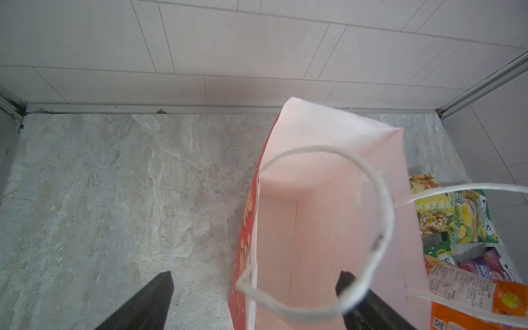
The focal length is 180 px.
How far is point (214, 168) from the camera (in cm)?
40.2
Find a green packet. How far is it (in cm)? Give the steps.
Pixel: (473, 228)
Edges: (472, 189), (473, 241)
Span in the image = √((473 − 472)² + (241 − 189)²) = 52 px
True span ≈ 13.6 cm
Distance from the camera = focal length × true span / span in the image = 180 × 13.6 / 52 = 47.1 cm
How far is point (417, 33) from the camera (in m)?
0.379
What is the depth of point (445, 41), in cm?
40.3
